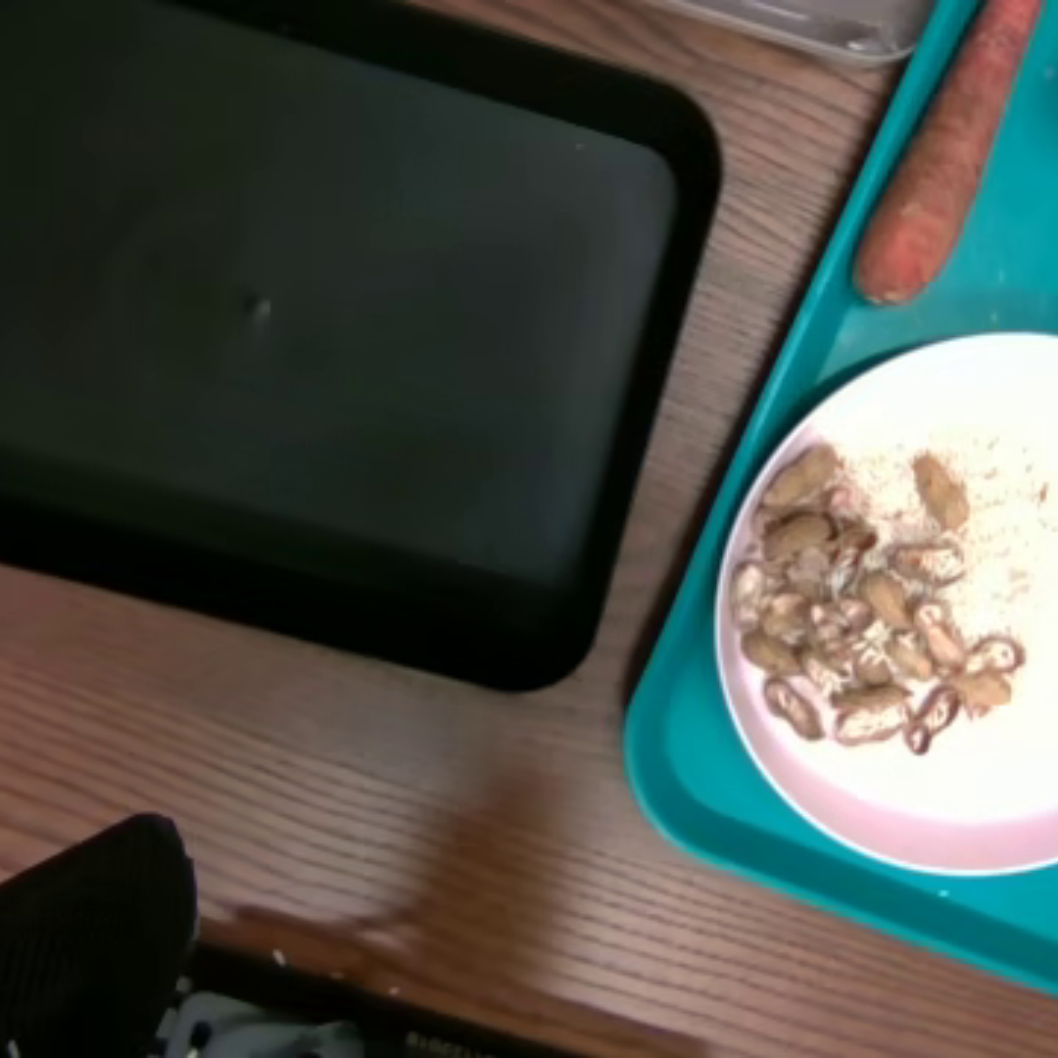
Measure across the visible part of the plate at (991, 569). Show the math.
Real size ≈ 19.0 cm
Edge pixels: (991, 336), (991, 874)
Size in pixels = 874 − 336 = 538 px
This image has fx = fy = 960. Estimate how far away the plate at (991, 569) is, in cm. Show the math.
Depth = focal length × real size ÷ size in pixels = 960 × 19.0 ÷ 538 = 33.9 cm
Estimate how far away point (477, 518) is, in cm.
32.3
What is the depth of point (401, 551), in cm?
32.4
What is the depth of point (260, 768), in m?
0.34
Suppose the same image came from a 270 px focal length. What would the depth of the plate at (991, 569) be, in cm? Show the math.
Depth = focal length × real size ÷ size in pixels = 270 × 19.0 ÷ 538 = 9.5 cm
